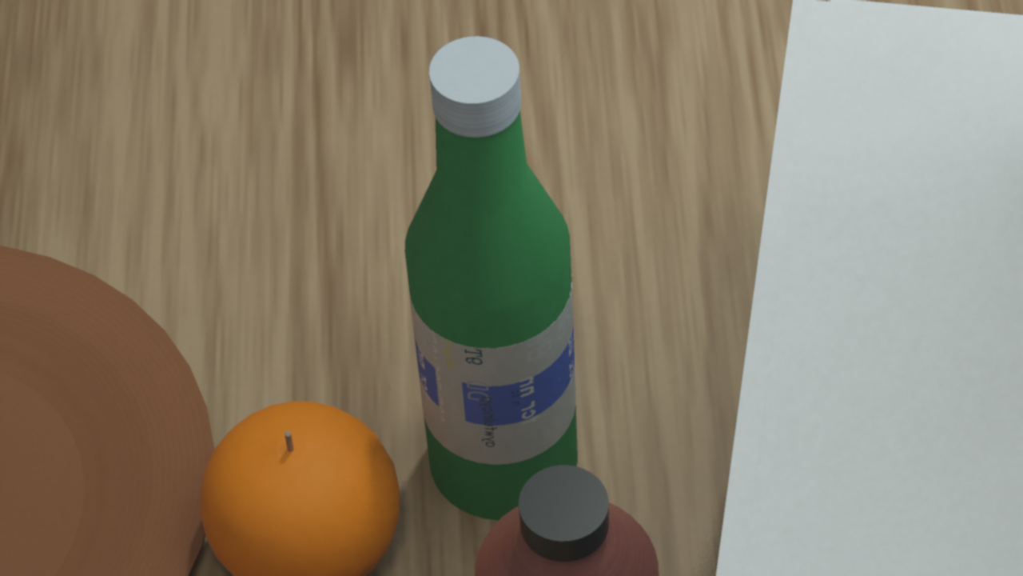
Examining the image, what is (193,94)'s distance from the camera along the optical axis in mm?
1178

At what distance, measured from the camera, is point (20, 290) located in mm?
1097

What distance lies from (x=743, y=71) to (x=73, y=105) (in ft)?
0.99

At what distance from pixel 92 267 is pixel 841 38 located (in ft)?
1.26

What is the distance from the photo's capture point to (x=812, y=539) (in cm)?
76.1

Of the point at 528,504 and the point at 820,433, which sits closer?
the point at 820,433

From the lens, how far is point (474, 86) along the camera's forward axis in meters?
0.86

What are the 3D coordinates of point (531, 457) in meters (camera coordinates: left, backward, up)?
(-0.008, -1.002, -0.065)

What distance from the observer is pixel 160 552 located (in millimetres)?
1015

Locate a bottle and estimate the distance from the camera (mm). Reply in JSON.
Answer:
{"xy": [489, 292], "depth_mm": 920}

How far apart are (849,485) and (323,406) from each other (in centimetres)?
28.4

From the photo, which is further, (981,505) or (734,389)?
(734,389)

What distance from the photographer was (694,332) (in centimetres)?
108.5

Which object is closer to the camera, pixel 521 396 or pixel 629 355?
pixel 521 396

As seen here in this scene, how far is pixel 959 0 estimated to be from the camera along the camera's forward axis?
3.918 ft

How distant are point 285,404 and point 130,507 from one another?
0.08 m

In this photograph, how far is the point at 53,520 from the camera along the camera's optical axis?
1.04 meters

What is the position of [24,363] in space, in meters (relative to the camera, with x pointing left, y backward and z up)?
(0.202, -1.082, -0.031)
